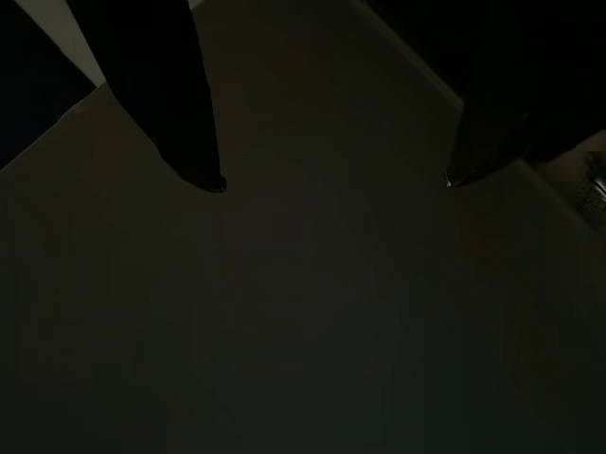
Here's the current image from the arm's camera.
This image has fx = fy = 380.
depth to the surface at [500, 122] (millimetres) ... 83
